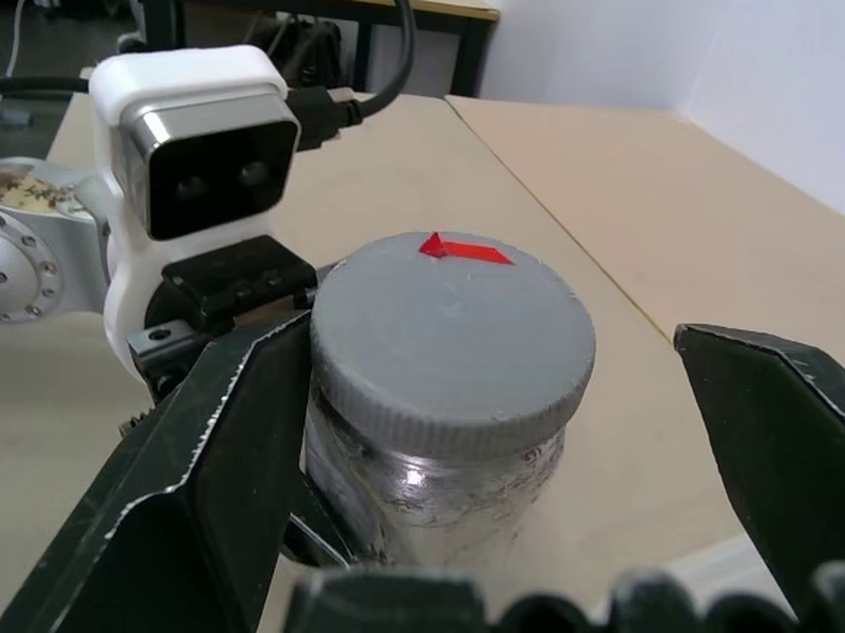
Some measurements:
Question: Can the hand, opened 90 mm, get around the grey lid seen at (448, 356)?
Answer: Yes

